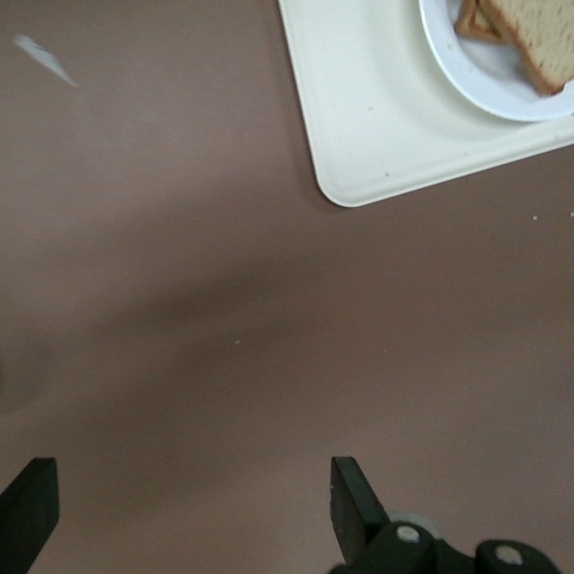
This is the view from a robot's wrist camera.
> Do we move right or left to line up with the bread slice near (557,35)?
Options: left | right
right
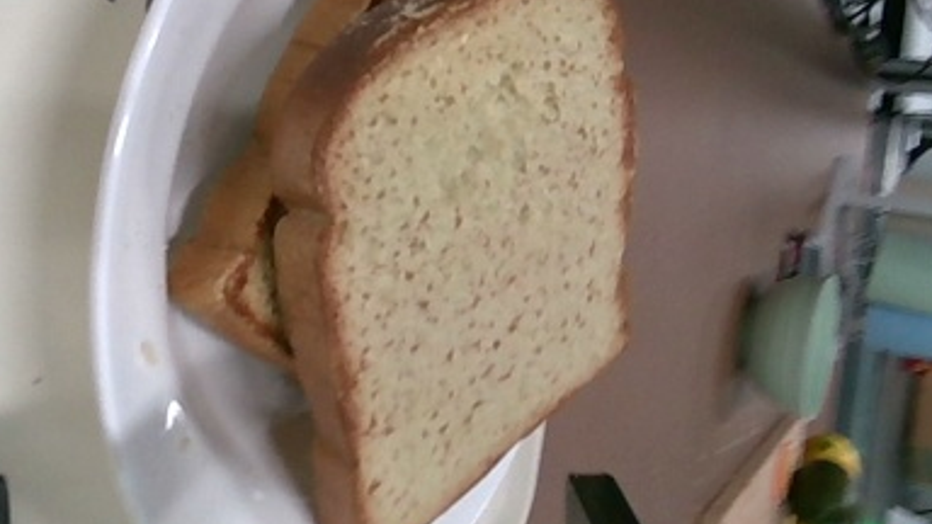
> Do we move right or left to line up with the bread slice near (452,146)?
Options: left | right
right
